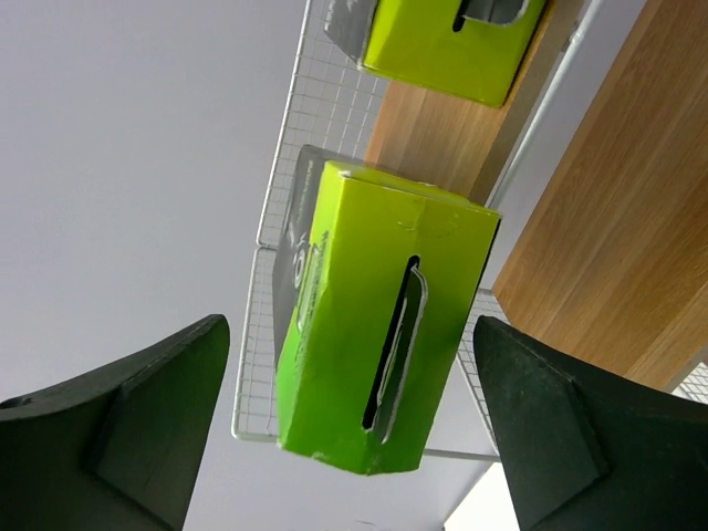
- fingertips to the black-and-lime-green box located at column 454, row 47 along approach axis: 62 millimeters
- fingertip-to-black-and-lime-green box located at column 454, row 47 lateral offset: 36 millimeters right
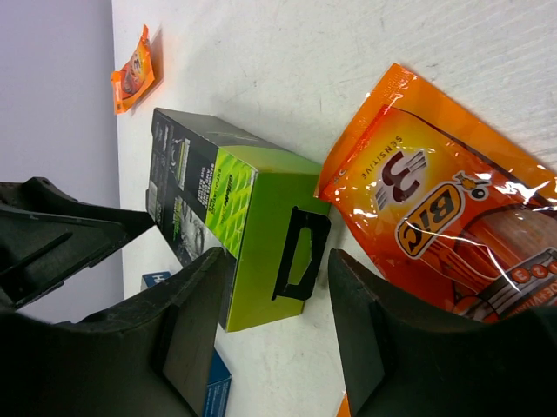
- fingertips to the black-and-lime-green box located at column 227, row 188 along approach axis: 43 millimeters
- fingertip-to-black-and-lime-green box lateral offset: 23 millimeters left
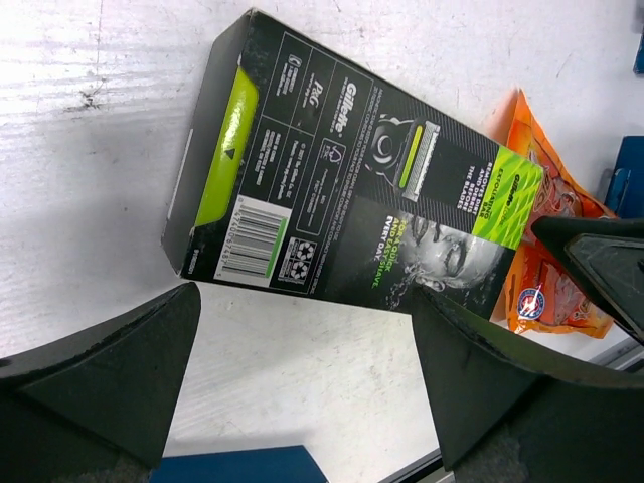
- fingertips to the black-and-lime razor box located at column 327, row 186 along approach axis: 37 millimeters
- fingertip-to-black-and-lime razor box lateral offset: 7 millimeters right
